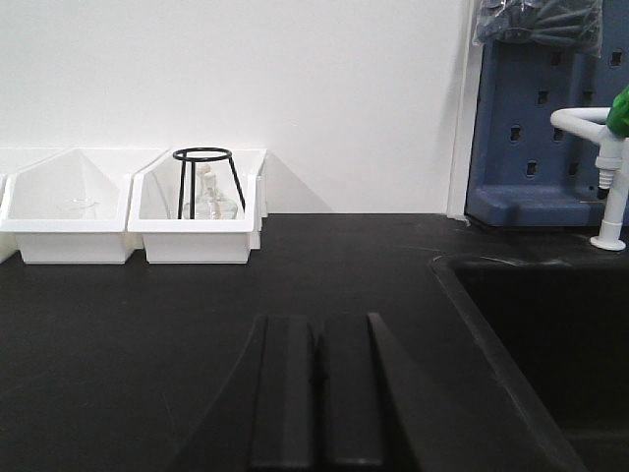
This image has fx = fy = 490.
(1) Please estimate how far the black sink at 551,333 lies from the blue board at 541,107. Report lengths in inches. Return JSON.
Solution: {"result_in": 13.5}
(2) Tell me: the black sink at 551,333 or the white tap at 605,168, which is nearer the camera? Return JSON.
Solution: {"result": "white tap"}
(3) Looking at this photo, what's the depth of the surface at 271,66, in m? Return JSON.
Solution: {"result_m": 0.758}
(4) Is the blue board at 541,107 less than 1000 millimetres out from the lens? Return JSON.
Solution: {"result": true}
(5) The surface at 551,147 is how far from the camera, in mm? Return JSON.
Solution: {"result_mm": 781}
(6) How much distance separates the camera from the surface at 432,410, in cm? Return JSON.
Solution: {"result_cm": 7.7}
